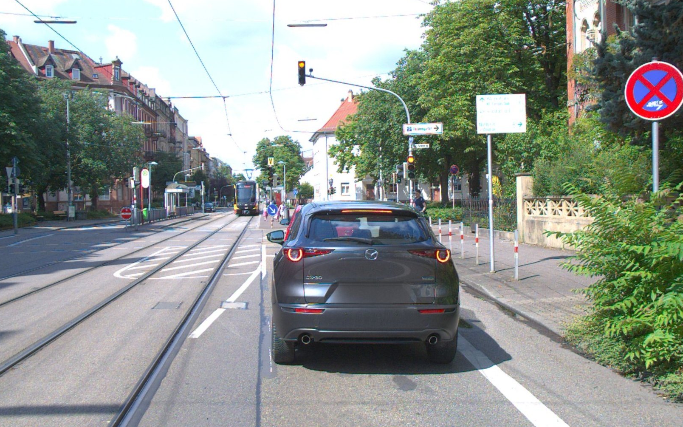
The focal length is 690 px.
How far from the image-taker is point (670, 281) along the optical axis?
6.37m

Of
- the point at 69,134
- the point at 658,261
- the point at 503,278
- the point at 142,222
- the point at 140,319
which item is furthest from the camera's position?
the point at 69,134

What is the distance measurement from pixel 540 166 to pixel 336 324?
48.6 feet

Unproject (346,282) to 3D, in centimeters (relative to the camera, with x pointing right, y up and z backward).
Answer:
(4, -58, -602)

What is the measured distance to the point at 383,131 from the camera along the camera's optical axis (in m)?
46.1

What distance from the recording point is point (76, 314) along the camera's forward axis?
941cm

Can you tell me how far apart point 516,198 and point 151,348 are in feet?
57.5

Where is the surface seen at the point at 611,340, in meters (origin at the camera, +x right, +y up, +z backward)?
(2.74, -1.22, -7.04)

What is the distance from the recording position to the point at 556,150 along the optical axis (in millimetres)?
20985

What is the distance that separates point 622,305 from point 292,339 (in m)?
3.17

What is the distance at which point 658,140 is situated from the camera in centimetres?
1371

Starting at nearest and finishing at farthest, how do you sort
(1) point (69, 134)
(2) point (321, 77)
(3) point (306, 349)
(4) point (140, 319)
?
(3) point (306, 349) → (4) point (140, 319) → (2) point (321, 77) → (1) point (69, 134)

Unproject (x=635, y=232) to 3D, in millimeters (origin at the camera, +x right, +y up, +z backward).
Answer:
(2894, -179, -6821)

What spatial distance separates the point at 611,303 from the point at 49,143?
2010 inches

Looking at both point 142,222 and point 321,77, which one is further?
point 142,222

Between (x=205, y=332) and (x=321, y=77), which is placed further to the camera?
(x=321, y=77)

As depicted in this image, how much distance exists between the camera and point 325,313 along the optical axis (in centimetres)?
600

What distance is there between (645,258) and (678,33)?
4.94 metres

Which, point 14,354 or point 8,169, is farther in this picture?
point 8,169

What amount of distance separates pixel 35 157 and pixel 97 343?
140 feet

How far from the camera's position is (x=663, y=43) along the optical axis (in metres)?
11.5

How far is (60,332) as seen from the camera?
820 cm

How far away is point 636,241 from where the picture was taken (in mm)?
7207
